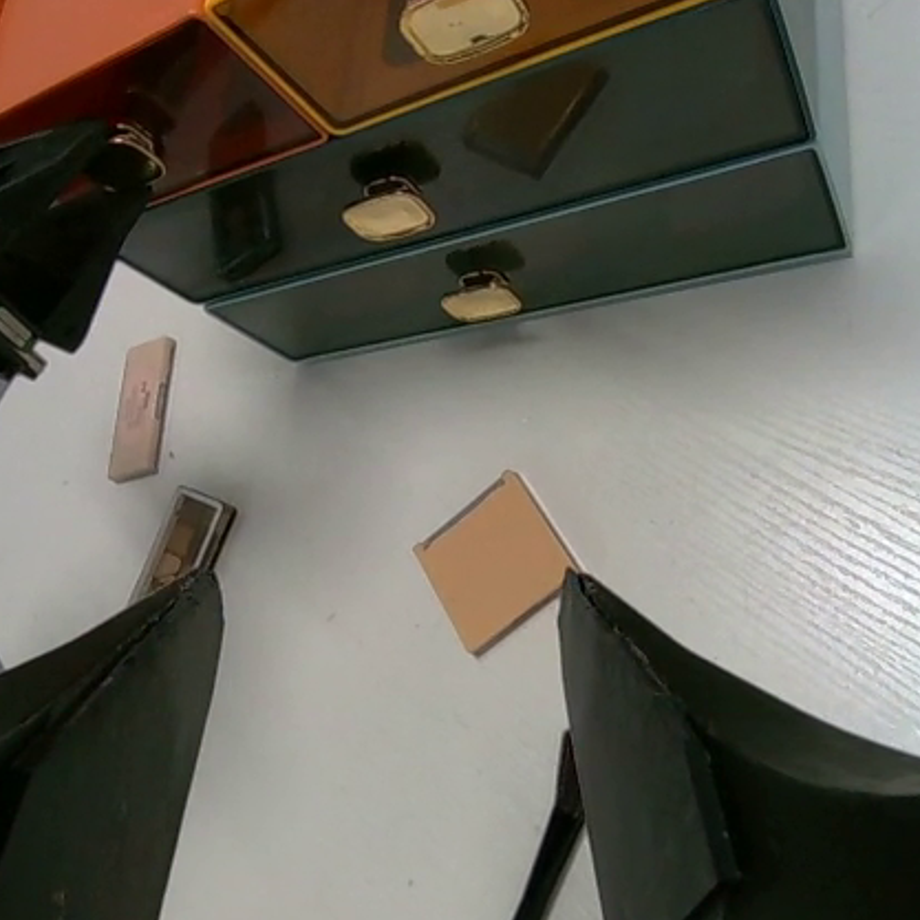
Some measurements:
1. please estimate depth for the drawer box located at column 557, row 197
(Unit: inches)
About 14.2 inches from the camera.
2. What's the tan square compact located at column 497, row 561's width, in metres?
Maybe 0.070 metres.
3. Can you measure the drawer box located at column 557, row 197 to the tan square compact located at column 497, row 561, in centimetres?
Somewhere around 17.1 centimetres.
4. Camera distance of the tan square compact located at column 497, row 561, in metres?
0.426 metres from the camera.
